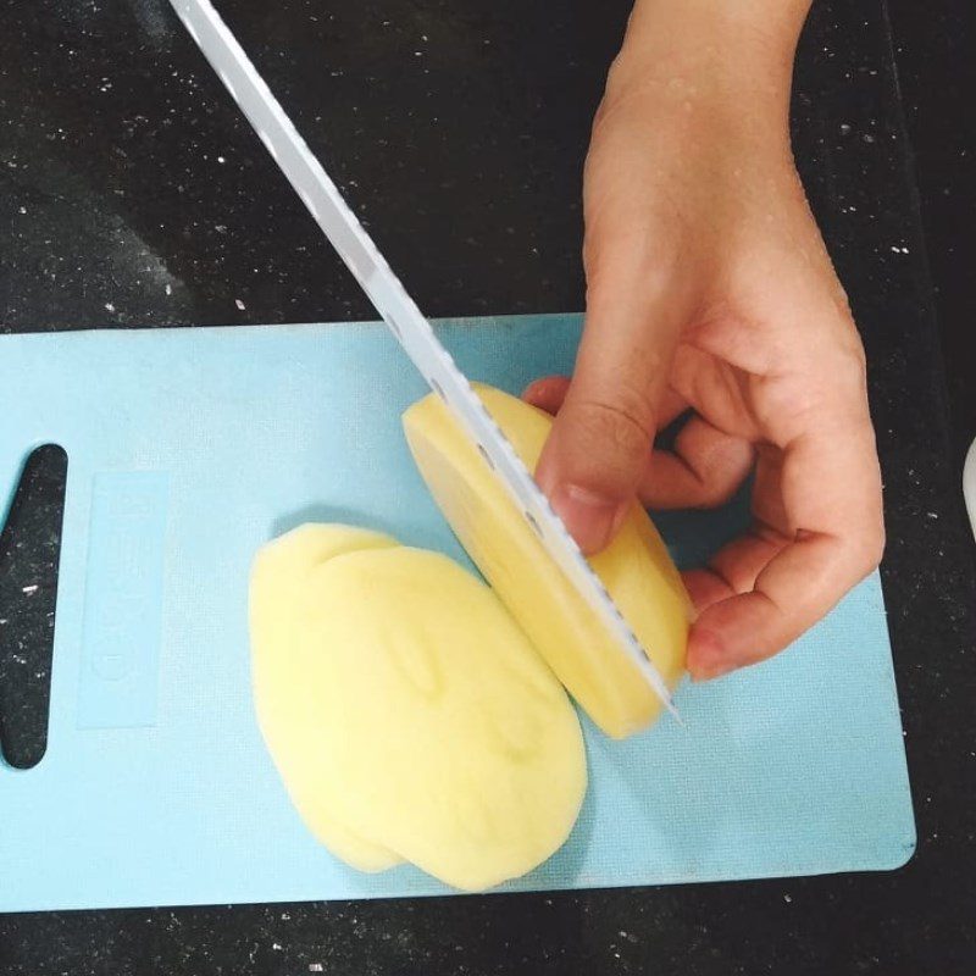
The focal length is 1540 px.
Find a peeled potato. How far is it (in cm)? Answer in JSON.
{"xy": [409, 709], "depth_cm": 36.2}
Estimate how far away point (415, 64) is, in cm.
45.2
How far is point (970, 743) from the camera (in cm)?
40.4
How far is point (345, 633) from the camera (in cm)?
36.8
